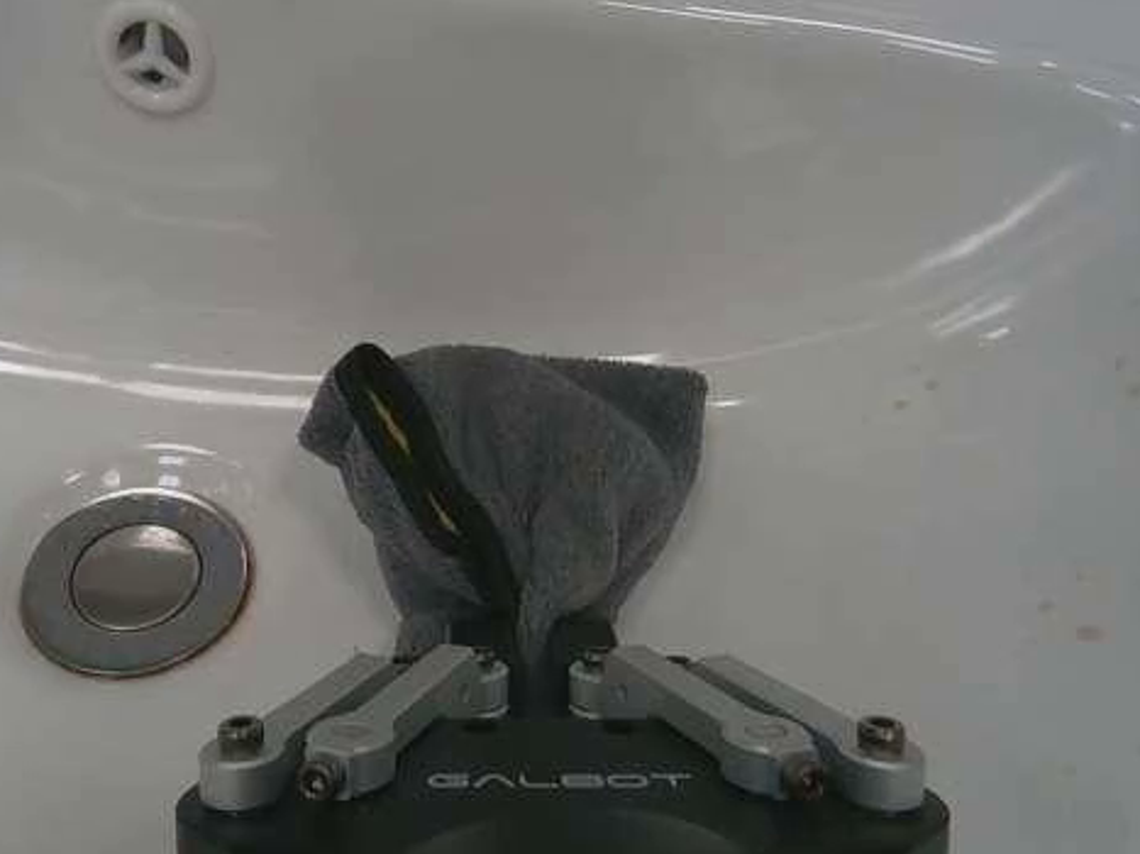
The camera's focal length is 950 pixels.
Query: For my lab report, what is the width of the round metal drain at 133,581, in centimeters?
Result: 6.0 centimeters
Query: How far is the round metal drain at 133,581 from me, looking through this camera, in centimeters?
Result: 25.7 centimeters
Query: From where this photo was taken, how far away is the towel at 528,474, in centimeters?
Result: 19.6 centimeters
